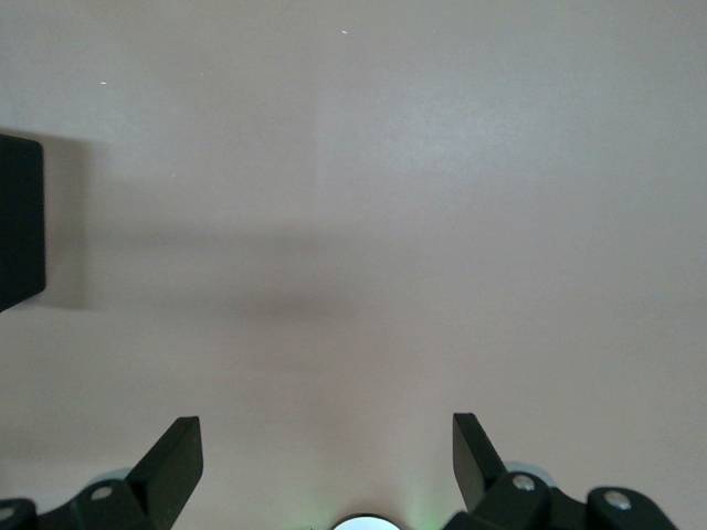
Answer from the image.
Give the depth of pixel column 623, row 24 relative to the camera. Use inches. Its depth is about 21.2 inches.
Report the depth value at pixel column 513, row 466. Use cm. It's roughly 67.7 centimeters from the lens.
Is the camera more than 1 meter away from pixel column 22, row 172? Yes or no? no
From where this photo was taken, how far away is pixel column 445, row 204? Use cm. Estimated at 59.6 centimeters.
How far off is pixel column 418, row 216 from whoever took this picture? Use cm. Somewhere near 60.2 centimeters.
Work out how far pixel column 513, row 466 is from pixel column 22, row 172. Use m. Roughly 0.831 meters in a straight line.
